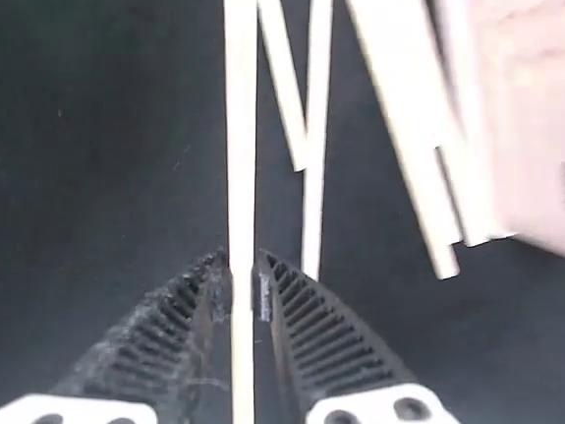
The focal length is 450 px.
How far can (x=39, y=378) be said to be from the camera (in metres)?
0.196

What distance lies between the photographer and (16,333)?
0.623ft

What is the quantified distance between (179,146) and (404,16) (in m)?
0.114

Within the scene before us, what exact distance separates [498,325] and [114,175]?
209 mm

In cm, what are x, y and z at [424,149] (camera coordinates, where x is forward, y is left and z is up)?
(21.3, -6.7, 3.0)

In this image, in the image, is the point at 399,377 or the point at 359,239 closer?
the point at 399,377

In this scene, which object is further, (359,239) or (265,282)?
(359,239)

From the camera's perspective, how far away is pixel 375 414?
7.7 centimetres

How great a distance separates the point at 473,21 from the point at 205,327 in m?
0.173

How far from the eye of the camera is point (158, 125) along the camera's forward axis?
185mm

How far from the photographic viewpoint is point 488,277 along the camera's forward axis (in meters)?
0.237

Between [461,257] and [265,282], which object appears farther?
[461,257]

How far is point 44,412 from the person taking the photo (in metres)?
0.074

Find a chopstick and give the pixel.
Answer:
[241, 123]

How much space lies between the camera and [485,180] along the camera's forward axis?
22.1 centimetres

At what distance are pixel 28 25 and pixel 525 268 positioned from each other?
25.7 centimetres

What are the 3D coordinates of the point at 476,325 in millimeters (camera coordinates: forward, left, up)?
(241, -102, -60)

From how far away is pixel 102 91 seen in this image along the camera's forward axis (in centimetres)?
17.8
